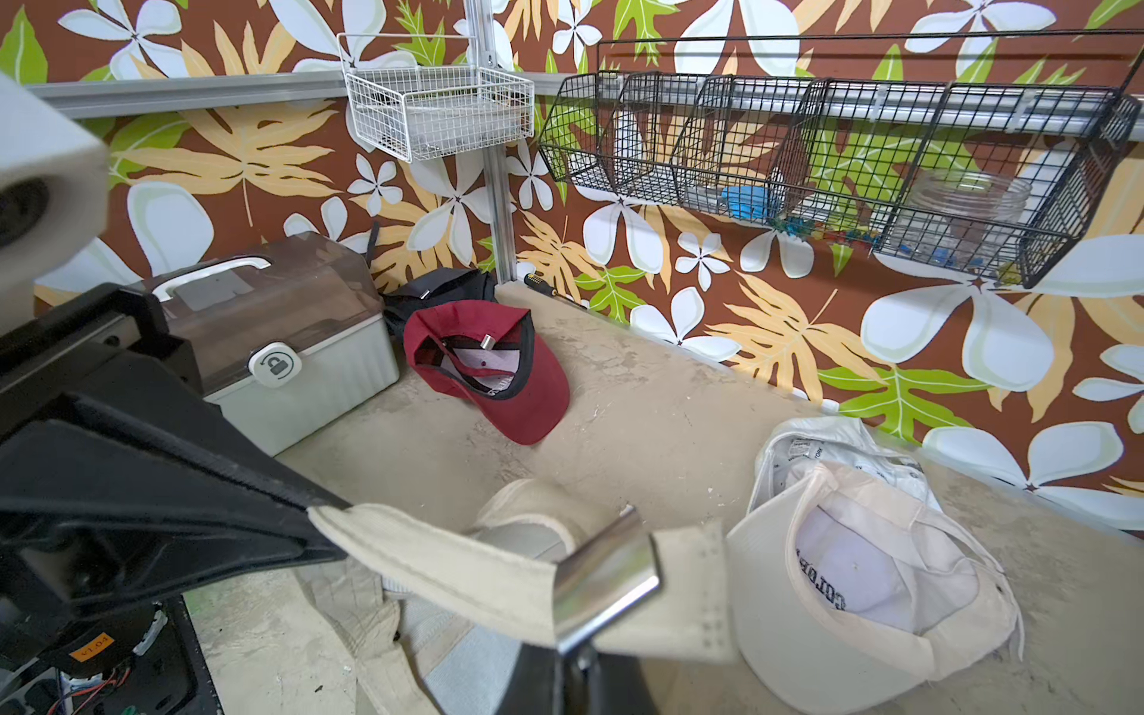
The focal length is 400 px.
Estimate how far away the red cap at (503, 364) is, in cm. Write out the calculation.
Actual size ≈ 25.7 cm
Edge pixels: (419, 310), (567, 405)
Size in pixels = √((567 - 419)² + (405 - 310)²) = 176 px
Distance from the camera = focal length · actual size / size in pixels = 400 · 25.7 / 176 = 58.4 cm
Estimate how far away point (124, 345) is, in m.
0.13
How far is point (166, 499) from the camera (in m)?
0.10
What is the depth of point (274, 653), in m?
0.39
